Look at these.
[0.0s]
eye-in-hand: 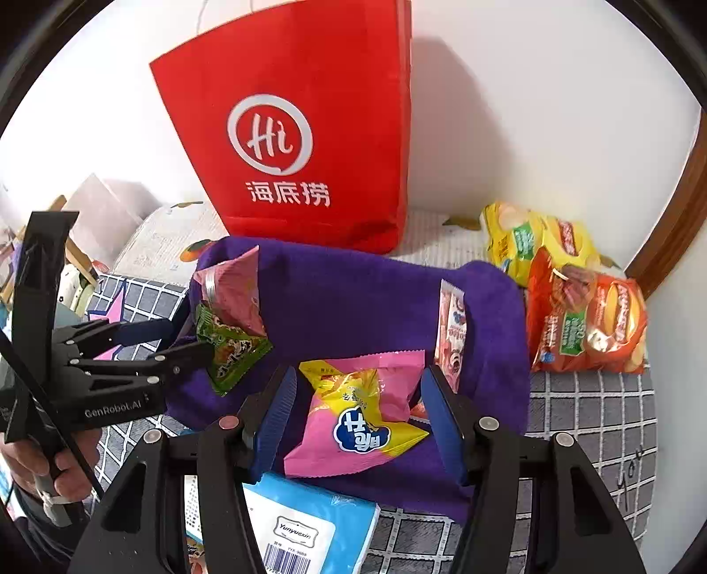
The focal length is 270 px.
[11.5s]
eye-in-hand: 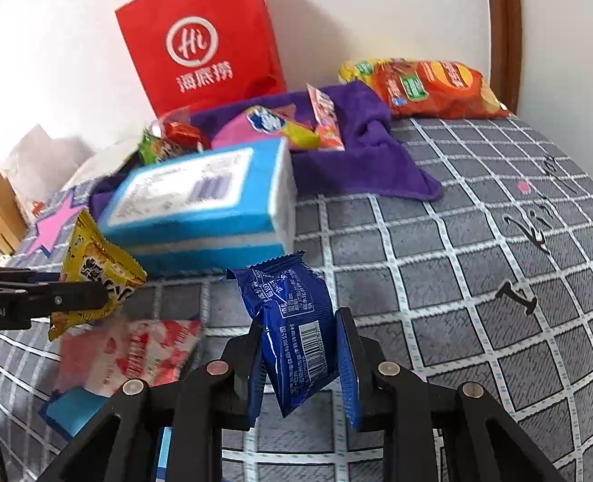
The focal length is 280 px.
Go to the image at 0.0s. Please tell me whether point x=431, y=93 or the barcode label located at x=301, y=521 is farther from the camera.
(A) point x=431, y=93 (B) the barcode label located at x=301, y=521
A
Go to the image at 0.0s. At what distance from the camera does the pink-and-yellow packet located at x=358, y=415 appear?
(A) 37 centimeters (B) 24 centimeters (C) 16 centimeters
C
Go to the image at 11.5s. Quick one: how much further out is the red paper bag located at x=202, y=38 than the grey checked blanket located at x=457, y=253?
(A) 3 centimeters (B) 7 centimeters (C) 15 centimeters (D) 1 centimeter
C
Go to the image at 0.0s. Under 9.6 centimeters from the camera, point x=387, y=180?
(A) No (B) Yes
A
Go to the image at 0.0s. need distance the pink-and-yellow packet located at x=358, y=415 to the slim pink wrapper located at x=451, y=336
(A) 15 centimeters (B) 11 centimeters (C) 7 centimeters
B
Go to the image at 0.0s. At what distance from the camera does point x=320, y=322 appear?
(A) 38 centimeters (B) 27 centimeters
B
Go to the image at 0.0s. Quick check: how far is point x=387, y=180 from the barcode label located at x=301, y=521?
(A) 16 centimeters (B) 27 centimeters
B
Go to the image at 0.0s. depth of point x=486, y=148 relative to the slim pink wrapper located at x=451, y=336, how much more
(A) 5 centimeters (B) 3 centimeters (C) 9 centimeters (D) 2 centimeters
A
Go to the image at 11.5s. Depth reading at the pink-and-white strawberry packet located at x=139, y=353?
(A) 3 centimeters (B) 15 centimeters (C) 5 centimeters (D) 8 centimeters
B
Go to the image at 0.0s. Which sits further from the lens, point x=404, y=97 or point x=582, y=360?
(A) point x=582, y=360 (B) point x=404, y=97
A
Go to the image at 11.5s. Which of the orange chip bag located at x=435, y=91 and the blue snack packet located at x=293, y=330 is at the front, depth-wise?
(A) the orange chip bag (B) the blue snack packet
B
